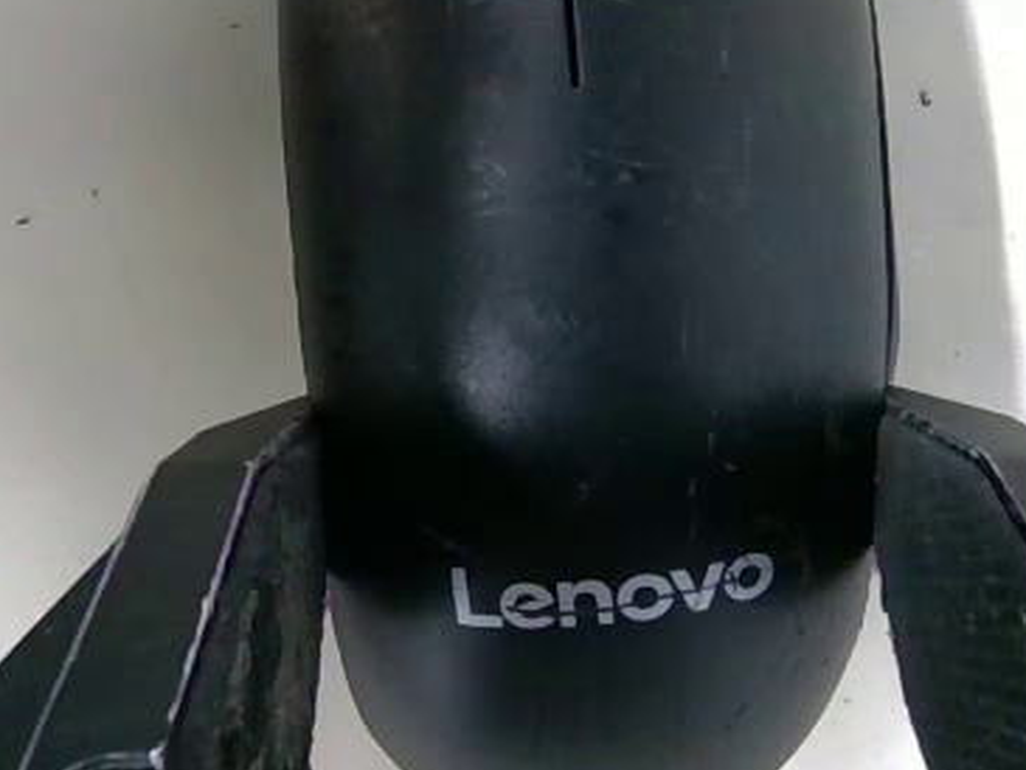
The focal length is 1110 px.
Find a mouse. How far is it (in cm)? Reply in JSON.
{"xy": [586, 170], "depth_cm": 8.5}
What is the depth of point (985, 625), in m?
0.07
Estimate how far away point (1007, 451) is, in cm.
7.6
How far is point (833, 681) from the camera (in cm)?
9.9
